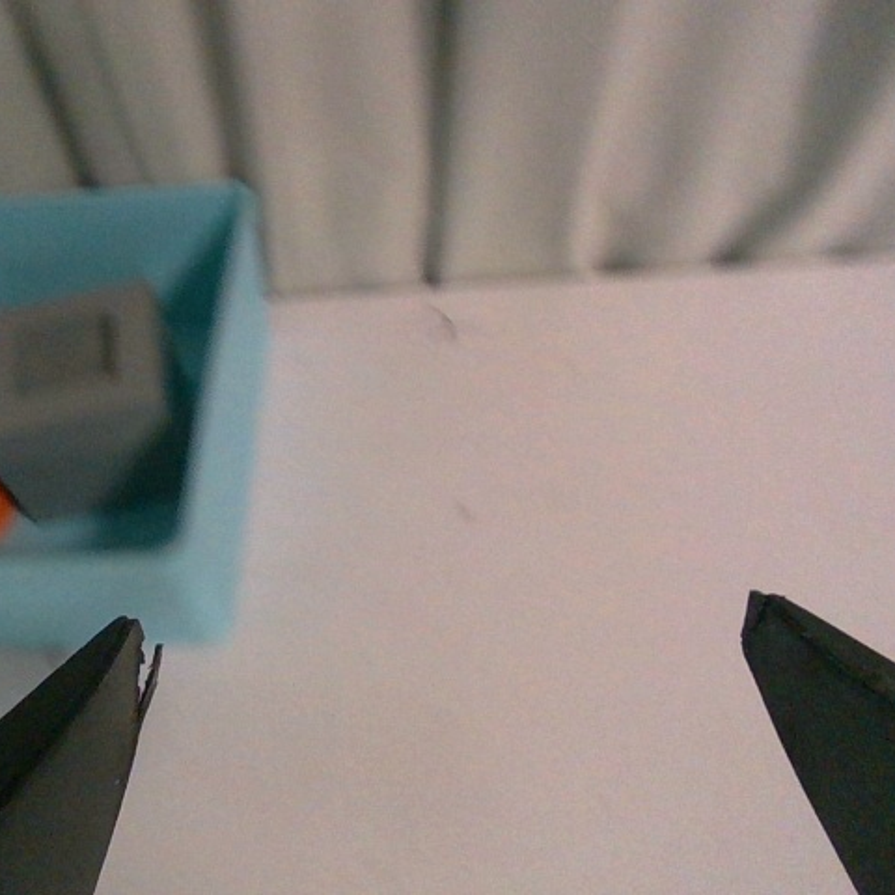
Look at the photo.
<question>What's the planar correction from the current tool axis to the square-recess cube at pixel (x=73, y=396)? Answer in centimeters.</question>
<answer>14.7 left and 8.8 down</answer>
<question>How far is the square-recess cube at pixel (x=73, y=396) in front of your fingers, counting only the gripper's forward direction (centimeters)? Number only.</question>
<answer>25.5</answer>
